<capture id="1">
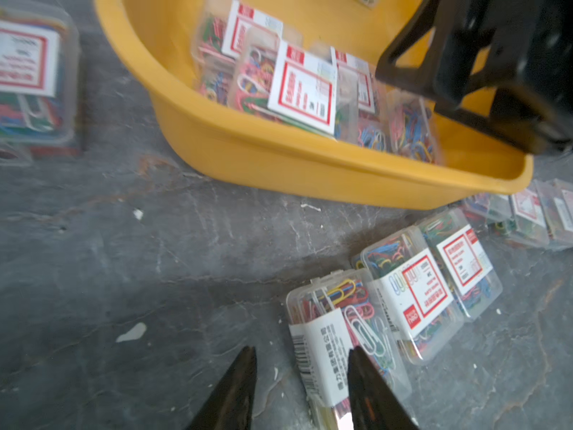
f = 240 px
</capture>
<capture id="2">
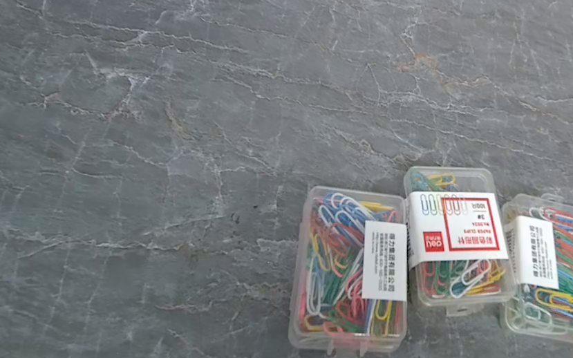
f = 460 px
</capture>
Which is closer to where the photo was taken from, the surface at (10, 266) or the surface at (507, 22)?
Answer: the surface at (10, 266)
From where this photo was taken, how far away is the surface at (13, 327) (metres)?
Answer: 0.231 m
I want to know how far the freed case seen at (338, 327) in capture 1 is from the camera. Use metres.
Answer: 0.121 m
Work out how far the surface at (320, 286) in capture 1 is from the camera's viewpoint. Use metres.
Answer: 0.127 m
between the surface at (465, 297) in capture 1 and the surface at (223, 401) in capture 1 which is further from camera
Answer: the surface at (465, 297) in capture 1
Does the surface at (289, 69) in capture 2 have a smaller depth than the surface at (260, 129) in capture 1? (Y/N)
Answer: N
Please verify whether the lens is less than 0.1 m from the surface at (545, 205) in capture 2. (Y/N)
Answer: N
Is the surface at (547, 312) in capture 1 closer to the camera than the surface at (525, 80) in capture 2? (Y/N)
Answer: Y
